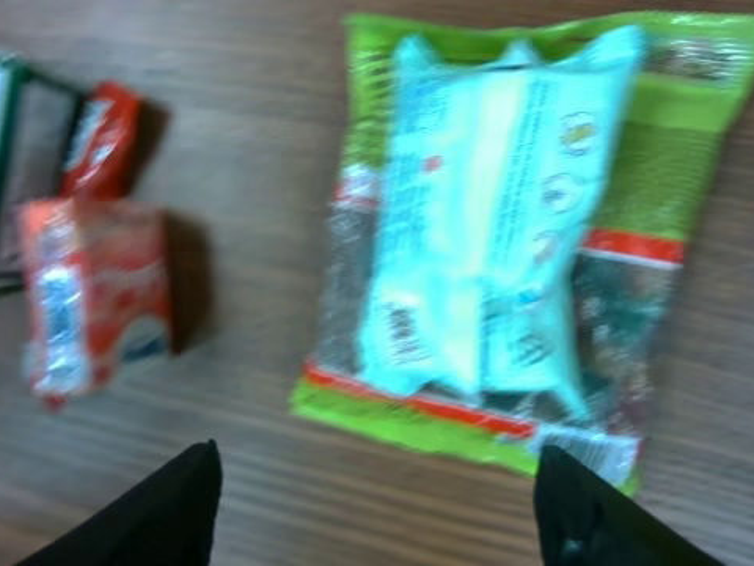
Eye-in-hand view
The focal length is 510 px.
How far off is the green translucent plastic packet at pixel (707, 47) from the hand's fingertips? approx. 17.3 centimeters
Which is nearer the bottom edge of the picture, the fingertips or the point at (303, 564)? the point at (303, 564)
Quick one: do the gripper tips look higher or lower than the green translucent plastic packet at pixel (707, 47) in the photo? lower
